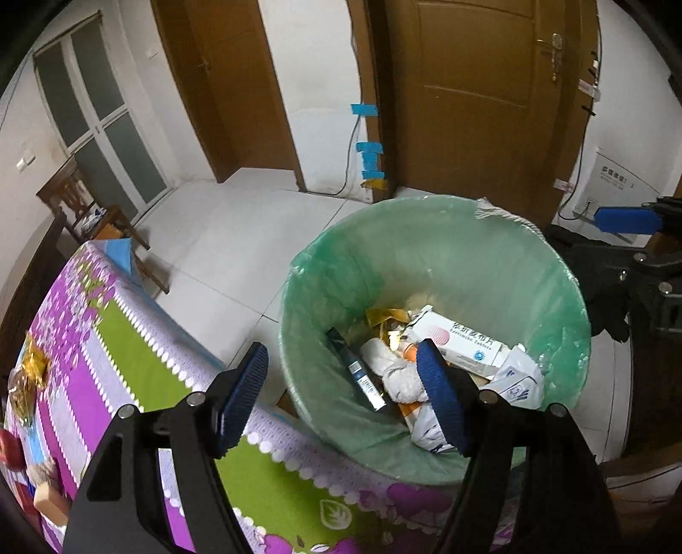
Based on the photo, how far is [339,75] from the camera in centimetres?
87.3

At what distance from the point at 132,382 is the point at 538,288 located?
1.224 feet

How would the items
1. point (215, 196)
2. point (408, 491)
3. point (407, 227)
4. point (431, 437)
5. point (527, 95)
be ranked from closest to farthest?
1. point (408, 491)
2. point (431, 437)
3. point (407, 227)
4. point (527, 95)
5. point (215, 196)

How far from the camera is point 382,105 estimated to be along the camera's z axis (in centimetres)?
96.7

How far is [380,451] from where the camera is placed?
14.4 centimetres

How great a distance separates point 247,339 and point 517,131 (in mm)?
1531

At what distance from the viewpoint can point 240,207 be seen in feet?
5.22

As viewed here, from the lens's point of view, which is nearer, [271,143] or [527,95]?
[527,95]

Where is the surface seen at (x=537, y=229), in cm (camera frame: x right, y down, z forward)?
(18.8, -5.1, 20.0)

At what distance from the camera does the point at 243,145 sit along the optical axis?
1744 mm

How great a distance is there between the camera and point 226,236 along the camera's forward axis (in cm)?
143.6

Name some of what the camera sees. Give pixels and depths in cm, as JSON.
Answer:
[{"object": "green-lined trash bin", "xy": [448, 256], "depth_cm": 28.1}, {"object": "white cloth wad", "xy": [399, 377], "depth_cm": 24.5}, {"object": "crumpled white pouch", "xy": [518, 384], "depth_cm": 18.1}]

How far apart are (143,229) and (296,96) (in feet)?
5.58

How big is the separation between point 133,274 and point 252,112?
1547 mm

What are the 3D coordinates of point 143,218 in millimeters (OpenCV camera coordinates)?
(-1834, -584, 1818)

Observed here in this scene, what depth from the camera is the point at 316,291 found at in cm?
22.7

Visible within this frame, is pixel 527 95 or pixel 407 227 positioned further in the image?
pixel 527 95

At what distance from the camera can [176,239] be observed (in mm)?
1521
